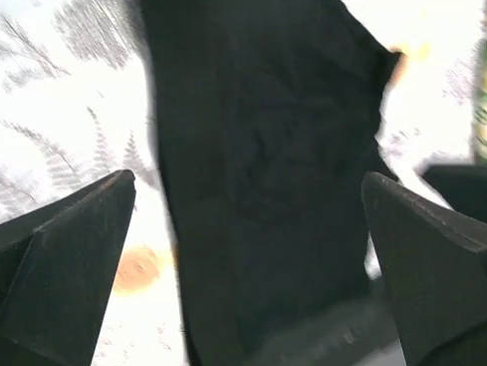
[request] The black fabric at (271, 79), left or right of the fingertips, and how much (millimeters)? A rough figure will do. Just the number. Count right as positive.
[reply] 15
[request] Guess how far the black fabric at (271, 79) is from the lens. (Unit: millimeters) A rough figure will do. Just the number.
[reply] 279
